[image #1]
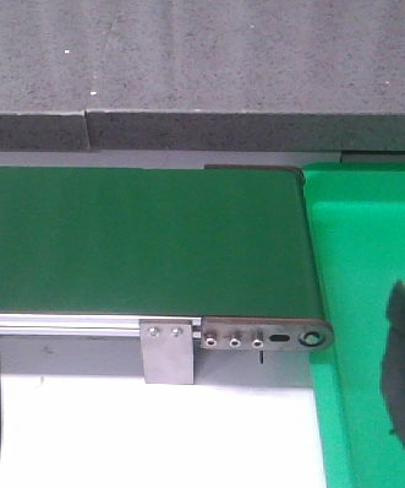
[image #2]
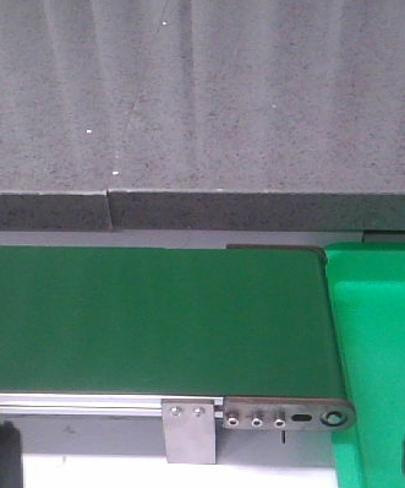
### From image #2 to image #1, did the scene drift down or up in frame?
Up.

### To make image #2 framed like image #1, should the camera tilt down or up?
Down.

